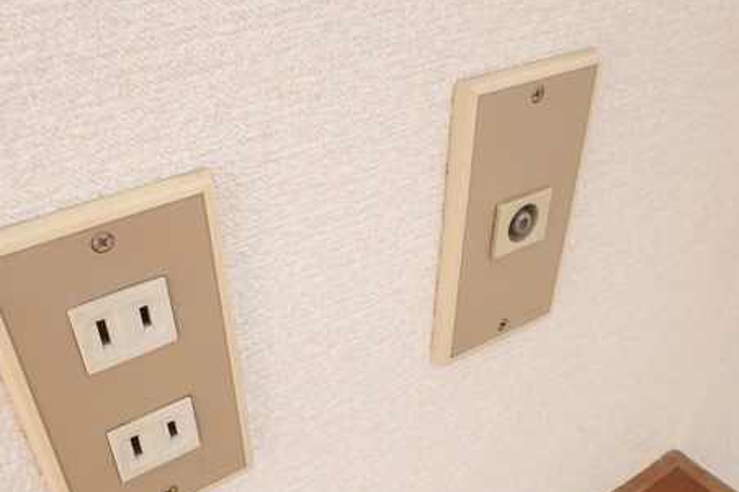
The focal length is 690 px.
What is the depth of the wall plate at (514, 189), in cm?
27.7
